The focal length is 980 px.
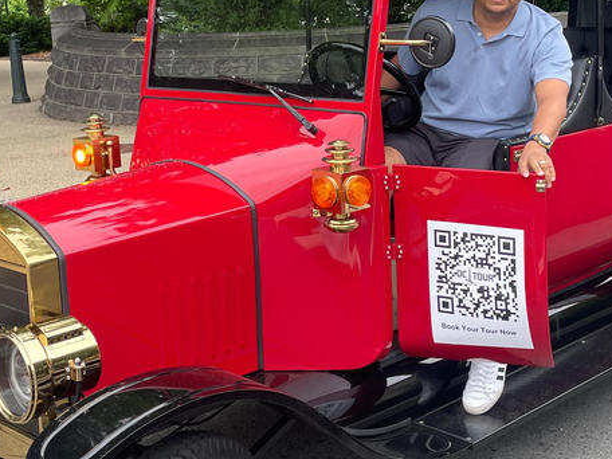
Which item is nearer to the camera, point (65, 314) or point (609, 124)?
point (65, 314)

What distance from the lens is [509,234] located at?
3046mm

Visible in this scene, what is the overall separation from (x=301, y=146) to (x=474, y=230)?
63cm

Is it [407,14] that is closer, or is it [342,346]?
[342,346]

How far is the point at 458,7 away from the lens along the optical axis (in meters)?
3.66

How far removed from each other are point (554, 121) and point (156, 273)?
146 centimetres

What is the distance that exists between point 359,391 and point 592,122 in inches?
54.4

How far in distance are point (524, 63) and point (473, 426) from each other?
1.32 m

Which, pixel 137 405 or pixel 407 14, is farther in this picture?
pixel 407 14

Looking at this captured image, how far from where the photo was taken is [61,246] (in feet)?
8.73

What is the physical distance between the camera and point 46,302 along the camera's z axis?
2623mm

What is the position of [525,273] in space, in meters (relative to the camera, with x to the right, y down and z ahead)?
(0.69, 0.14, 3.07)

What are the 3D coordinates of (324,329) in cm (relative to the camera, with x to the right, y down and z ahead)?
(6, 33, 322)

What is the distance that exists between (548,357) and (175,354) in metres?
1.22

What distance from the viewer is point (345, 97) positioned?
3266 millimetres

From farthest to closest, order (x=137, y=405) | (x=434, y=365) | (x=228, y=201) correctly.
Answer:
(x=434, y=365)
(x=228, y=201)
(x=137, y=405)

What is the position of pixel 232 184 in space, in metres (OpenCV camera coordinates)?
(-0.23, -0.14, 3.08)

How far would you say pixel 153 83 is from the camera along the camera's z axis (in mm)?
3881

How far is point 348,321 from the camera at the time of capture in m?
3.22

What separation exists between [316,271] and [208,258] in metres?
0.39

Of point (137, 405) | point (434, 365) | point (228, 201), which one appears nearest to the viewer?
point (137, 405)

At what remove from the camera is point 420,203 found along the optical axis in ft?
10.4

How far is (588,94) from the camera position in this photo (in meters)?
3.68
